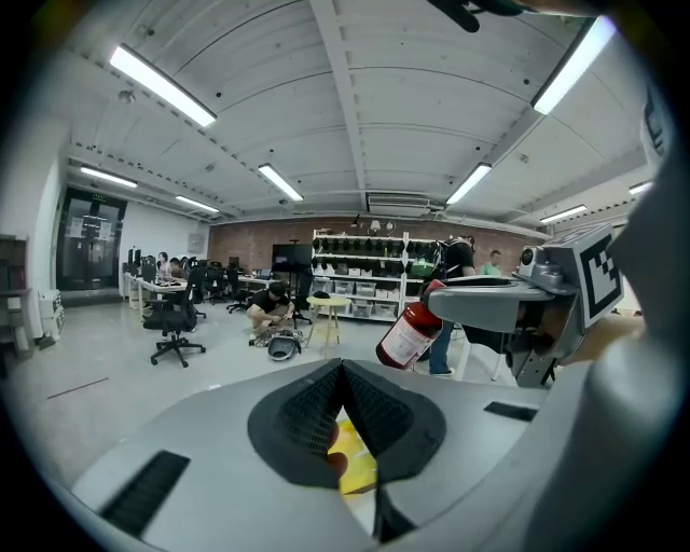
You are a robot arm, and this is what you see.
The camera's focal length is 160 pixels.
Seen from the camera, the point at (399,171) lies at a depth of eight feet.
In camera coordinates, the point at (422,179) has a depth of nine feet.
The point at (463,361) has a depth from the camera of four feet.
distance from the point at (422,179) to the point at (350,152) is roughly five feet
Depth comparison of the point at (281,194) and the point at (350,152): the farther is the point at (281,194).
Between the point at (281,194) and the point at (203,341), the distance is eleven feet.
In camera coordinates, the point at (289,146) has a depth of six feet.
